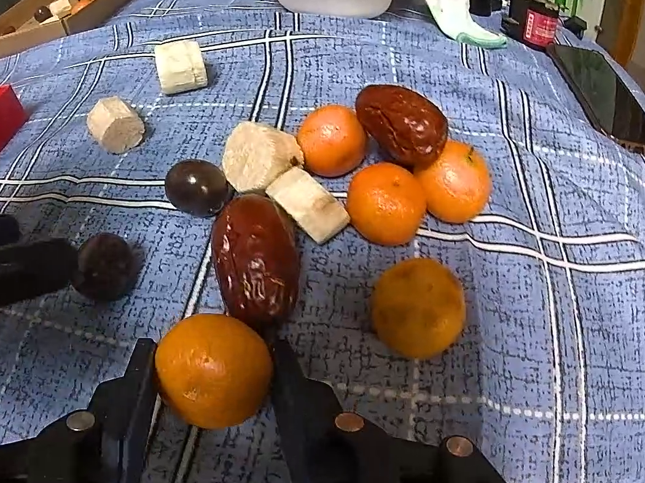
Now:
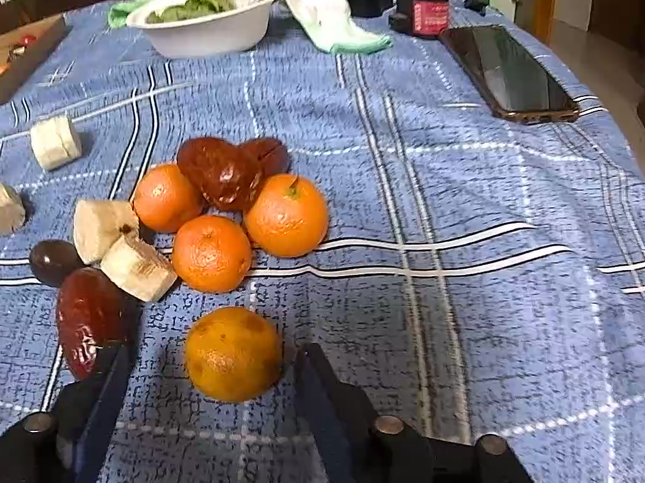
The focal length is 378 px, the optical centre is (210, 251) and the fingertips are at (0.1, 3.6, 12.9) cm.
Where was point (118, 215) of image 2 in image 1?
[288, 145]
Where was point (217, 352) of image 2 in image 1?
[423, 303]
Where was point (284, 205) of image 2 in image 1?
[462, 170]
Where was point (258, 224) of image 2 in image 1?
[436, 183]
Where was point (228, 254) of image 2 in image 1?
[415, 206]
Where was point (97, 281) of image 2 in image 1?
[272, 210]
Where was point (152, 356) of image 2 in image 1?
[317, 302]
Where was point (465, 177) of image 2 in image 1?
[581, 184]
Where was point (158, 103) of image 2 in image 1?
[294, 48]
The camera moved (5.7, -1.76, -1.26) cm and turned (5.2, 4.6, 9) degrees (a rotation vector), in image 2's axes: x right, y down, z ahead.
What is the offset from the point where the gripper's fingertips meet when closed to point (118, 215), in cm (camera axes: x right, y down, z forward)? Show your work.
Match in image 1: (288, 145)
Lens distortion: small
Without the rotation = (288, 145) rotated by (-5.2, -4.6, -9) degrees = (241, 174)
Shift in x = 241 - 118 = 123 px
Pixels from centre = 241 - 210 = 31 px
Depth = (focal length * move right - pixels from centre * move ahead) / shift = (378 * 5.7 - 31 * (-1.26)) / 123 = (2154.6 - (-39.06)) / 123 = 2193.66 / 123 = 17.8 cm
Right of the camera = (x - centre x) * depth / focal length = (118 - 210) * 17.8 / 378 = -4.3 cm
Down from the camera = (y - centre y) * depth / focal length = (215 - 251) * 17.8 / 378 = -1.7 cm
Offset = (right, down, depth) - fingertips = (-4.3, -1.7, 17.8) - (0.1, 3.6, 12.9) = (-4.4, -5.3, 4.9) cm
Between the fingers? no
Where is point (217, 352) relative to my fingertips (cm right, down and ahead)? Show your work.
Match in image 1: (423, 303)
Lens distortion: too large to triangulate
Depth: about 11.7 cm
Right of the camera = (x - centre x) * depth / focal length = (217 - 210) * 11.7 / 378 = 0.2 cm
Down from the camera = (y - centre y) * depth / focal length = (352 - 251) * 11.7 / 378 = 3.1 cm
Offset = (right, down, depth) - fingertips = (0.2, 3.1, 11.7) - (0.1, 3.6, 12.9) = (0.1, -0.5, -1.2) cm
Between the fingers? yes
